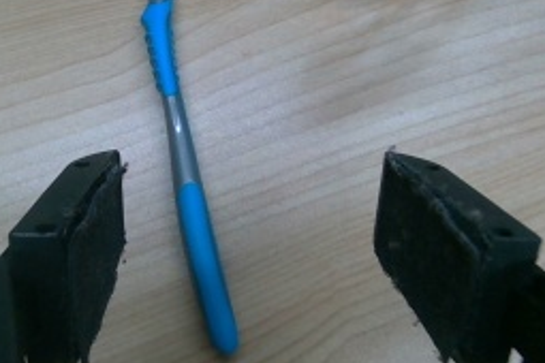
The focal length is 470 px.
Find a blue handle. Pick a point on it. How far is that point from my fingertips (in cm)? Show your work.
Where the fingertips would meet: at (247, 189), depth ≈ 11.4 cm
Blue handle: at (206, 265), depth ≈ 13.4 cm
Ahead = object depth − fingertip depth = 13.4 − 11.4 = 2.0 cm
Right of the fingertips ≈ -1.0 cm
Down from the fingertips ≈ 2.4 cm
Total distance = √(ahead² + right² + down²) = √(2.0² + (-1.0)² + 2.4²) = 3.3 cm
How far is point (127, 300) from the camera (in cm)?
13.9
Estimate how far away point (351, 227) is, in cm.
14.5
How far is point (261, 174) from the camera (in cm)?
15.1
